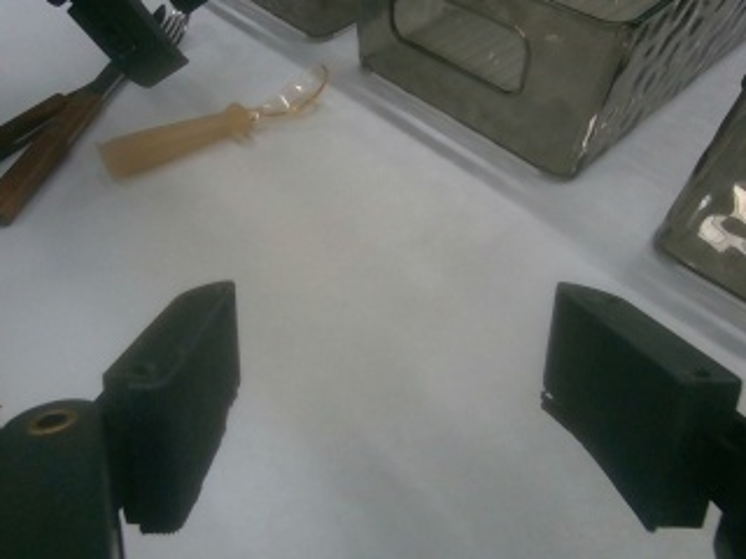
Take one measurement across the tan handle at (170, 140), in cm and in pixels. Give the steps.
Physical size ≈ 7.8 cm
Endpoints: (106, 162), (250, 114)
Size in pixels = sqrt((250 - 106)^2 + (162 - 114)^2) = 152 px
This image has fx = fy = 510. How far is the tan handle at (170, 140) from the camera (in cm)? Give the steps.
Distance = focal length * physical size / size in pixels = 510 * 7.8 / 152 = 26.2 cm
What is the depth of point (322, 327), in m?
0.203
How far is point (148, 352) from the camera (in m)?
0.073
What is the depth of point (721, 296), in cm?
19.9
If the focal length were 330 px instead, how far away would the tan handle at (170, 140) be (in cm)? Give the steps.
Distance = focal length * physical size / size in pixels = 330 * 7.8 / 152 = 16.9 cm
